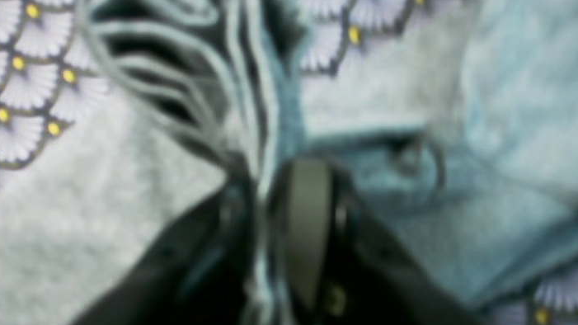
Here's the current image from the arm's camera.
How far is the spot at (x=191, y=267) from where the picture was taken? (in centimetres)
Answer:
8.0 cm
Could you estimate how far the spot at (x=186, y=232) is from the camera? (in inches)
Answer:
3.6 in
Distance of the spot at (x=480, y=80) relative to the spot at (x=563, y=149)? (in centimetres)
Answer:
4.3 cm
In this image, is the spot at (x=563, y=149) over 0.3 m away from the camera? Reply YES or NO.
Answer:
NO
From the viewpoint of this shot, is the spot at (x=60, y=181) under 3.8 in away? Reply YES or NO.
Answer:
NO
